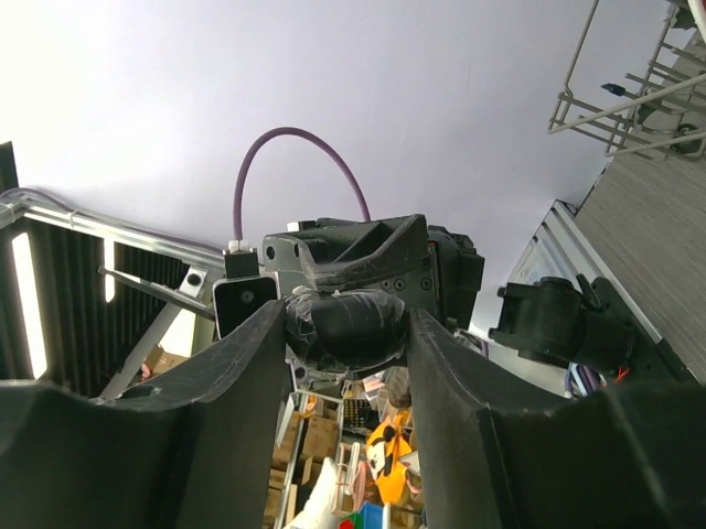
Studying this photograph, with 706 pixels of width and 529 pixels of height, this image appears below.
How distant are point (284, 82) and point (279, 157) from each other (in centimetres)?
12.0

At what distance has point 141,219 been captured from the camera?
2.654 feet

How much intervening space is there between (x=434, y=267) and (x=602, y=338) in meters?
0.333

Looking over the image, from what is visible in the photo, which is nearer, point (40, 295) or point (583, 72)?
point (583, 72)

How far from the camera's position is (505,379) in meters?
0.083

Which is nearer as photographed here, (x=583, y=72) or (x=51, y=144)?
(x=583, y=72)

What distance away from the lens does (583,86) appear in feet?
2.022

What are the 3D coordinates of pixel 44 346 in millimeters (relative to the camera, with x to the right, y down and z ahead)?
(-2175, 580, 2996)

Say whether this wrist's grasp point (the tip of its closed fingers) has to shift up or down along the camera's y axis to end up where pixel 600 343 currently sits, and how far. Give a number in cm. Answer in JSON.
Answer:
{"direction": "down", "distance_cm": 6.5}

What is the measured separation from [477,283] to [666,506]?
0.336 metres

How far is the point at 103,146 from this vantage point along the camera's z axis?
73.0cm

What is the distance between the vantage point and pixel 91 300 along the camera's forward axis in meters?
3.511

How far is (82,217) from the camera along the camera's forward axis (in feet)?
2.609

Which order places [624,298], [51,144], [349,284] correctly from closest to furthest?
[349,284] → [624,298] → [51,144]

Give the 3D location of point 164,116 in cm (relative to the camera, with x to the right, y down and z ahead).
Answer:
(-30.6, -23.8, 69.1)

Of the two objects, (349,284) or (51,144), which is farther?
(51,144)

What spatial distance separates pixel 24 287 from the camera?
2.629m

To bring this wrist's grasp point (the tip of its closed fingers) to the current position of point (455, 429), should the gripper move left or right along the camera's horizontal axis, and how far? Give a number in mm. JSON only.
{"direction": "right", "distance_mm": 22}

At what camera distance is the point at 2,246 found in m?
2.418

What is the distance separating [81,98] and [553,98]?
73.5 centimetres

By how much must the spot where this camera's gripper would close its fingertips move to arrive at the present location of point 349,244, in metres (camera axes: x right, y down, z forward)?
(0.000, -0.029, 0.080)

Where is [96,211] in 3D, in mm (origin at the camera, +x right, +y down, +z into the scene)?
(-486, -100, 807)

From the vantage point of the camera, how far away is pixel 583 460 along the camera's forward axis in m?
0.043

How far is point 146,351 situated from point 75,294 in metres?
1.106

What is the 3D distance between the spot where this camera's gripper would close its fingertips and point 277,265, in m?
0.110

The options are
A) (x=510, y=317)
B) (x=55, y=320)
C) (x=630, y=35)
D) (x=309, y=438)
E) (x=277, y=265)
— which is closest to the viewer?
(x=277, y=265)

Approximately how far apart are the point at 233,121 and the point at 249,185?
111 mm
